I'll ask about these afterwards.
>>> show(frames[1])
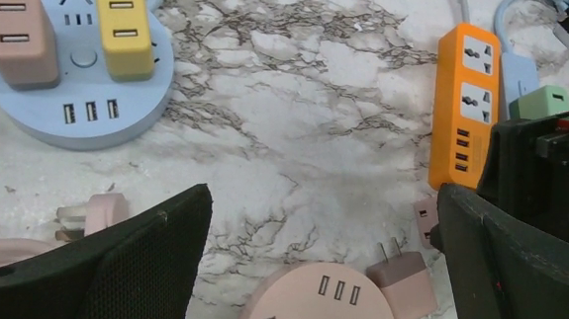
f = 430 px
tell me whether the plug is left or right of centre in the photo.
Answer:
left
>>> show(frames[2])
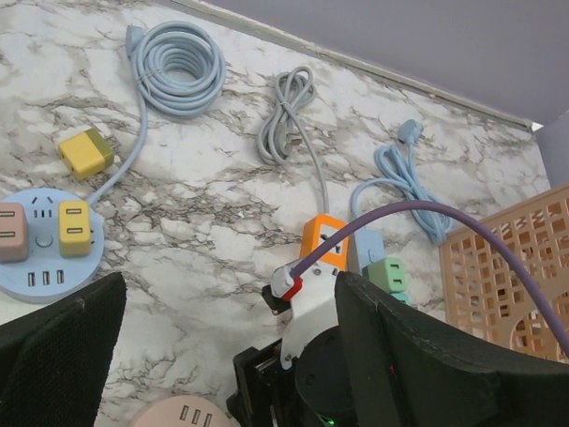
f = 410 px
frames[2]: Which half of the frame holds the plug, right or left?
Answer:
left
